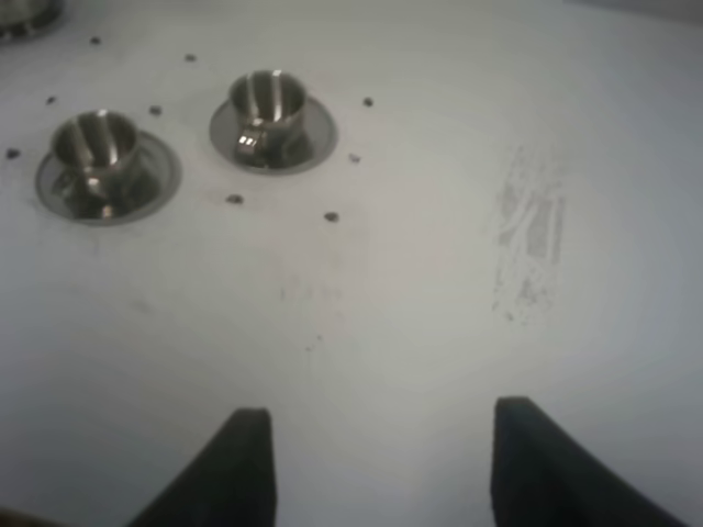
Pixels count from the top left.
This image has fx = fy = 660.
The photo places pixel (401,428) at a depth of 36.7 centimeters.
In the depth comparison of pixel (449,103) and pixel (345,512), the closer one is pixel (345,512).
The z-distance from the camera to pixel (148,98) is 52.6 centimeters.
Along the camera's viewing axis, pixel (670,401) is 38.4 centimeters out.
